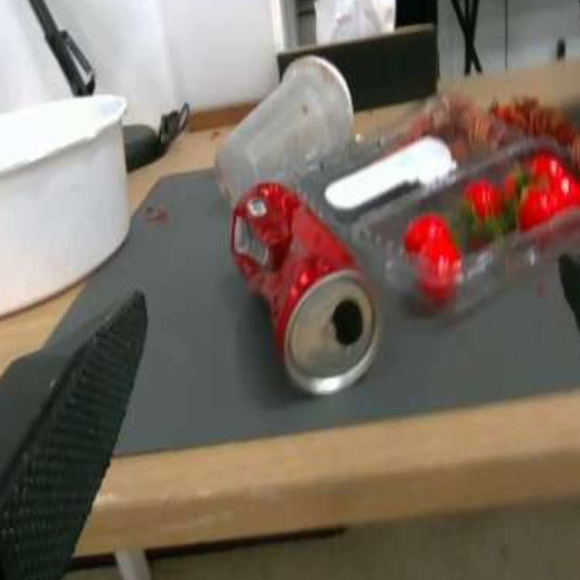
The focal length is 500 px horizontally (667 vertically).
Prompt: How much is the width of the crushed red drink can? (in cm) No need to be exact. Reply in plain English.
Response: roughly 5 centimetres

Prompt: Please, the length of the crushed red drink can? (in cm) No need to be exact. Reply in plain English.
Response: I'd put the crushed red drink can at 13 centimetres.

